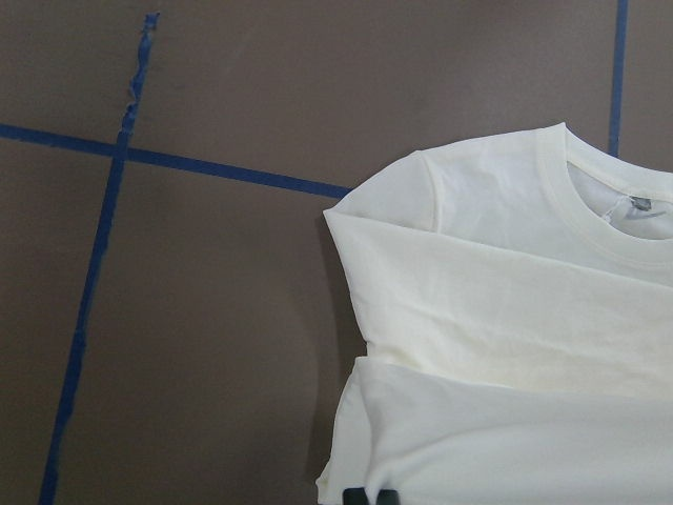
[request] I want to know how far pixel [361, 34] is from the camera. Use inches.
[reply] 16.0 inches.
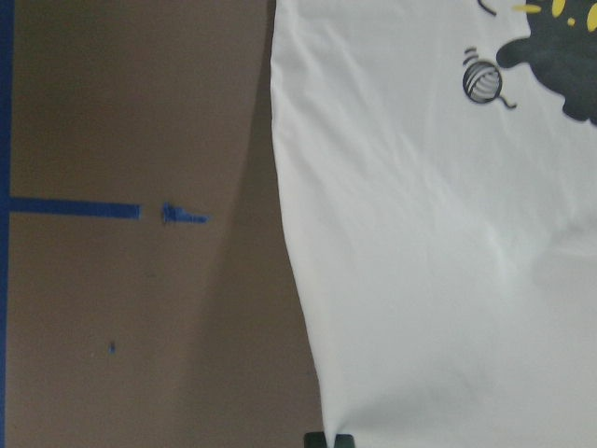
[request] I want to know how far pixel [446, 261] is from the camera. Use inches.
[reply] 12.6 inches.
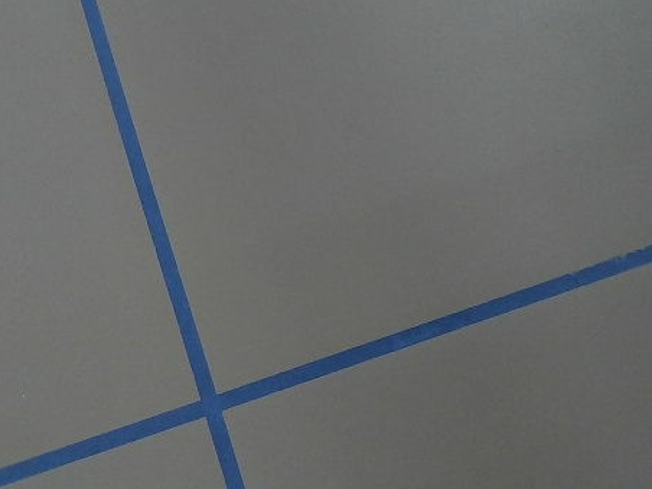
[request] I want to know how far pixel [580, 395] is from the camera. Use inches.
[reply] 16.2 inches.
